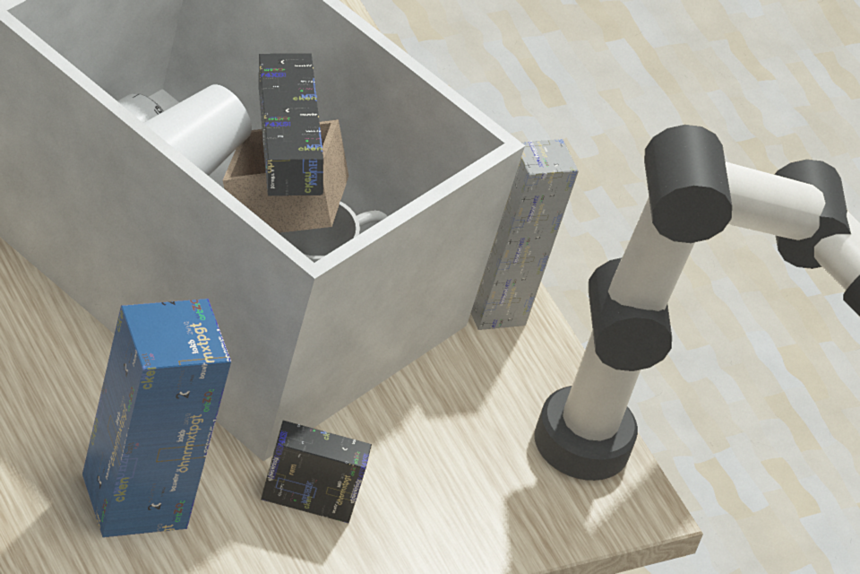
Q: What's the depth to the box located at x=316, y=472?
A: Around 9.9 feet.
Q: How much greater is the camera distance to the surface at x=777, y=69 than to the surface at x=36, y=53?
A: Close to 6.0 feet.
Q: So how far away from us is the surface at x=308, y=34 in this picture?
A: Roughly 10.5 feet from the viewpoint.
Q: From the camera, how far is the surface at x=761, y=432?
A: 14.4 feet or so.
Q: Measure how far the box located at x=316, y=472 and the surface at x=643, y=428 are from each other.
A: It comes to 4.5 feet.
